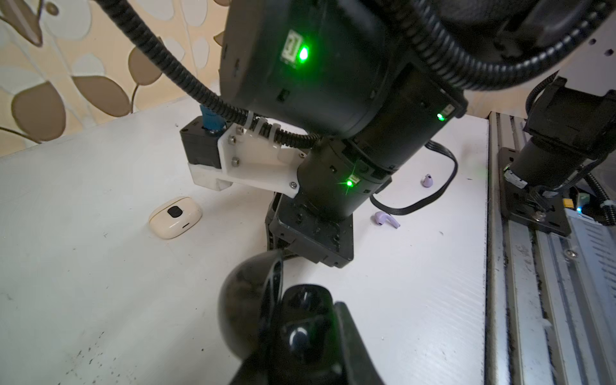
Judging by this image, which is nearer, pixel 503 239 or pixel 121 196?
pixel 503 239

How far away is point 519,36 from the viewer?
0.268 ft

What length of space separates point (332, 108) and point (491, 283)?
0.264 meters

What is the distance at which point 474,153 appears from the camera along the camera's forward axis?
1.354ft

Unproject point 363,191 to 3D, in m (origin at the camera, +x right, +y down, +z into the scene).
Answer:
(0.037, -0.001, 0.143)

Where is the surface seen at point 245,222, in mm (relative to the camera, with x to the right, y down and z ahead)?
(-81, 36, 279)

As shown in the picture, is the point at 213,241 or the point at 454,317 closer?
the point at 454,317

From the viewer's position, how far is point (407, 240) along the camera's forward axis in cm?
26.5

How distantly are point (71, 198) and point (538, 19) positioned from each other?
47.7 cm

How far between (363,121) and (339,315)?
0.076 meters

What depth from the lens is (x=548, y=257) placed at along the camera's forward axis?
25.1 centimetres

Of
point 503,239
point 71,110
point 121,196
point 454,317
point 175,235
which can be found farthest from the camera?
point 71,110

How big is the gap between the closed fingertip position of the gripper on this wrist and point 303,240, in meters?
0.056

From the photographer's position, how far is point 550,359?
0.593ft

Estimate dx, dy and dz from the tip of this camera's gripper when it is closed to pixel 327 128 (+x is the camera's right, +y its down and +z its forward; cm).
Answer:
(1.0, -7.8, 0.4)

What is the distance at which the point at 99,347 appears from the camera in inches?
7.04

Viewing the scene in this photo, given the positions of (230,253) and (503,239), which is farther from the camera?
(503,239)

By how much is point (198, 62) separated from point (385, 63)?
2.293 ft

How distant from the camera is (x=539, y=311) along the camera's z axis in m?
0.208

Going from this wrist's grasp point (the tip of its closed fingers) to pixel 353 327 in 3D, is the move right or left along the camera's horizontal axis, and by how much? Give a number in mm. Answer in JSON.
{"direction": "right", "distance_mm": 17}

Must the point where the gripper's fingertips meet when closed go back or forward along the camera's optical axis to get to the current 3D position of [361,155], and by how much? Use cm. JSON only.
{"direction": "forward", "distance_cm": 3.5}

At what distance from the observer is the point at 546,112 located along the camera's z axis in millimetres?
263

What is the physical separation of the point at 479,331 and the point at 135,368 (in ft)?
0.965

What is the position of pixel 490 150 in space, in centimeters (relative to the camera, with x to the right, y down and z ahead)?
(35.8, -7.6, 42.1)

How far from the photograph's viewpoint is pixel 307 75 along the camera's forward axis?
7.4 cm

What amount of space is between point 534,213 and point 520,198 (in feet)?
0.089

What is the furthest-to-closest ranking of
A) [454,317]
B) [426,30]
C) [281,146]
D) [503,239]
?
[503,239]
[454,317]
[281,146]
[426,30]
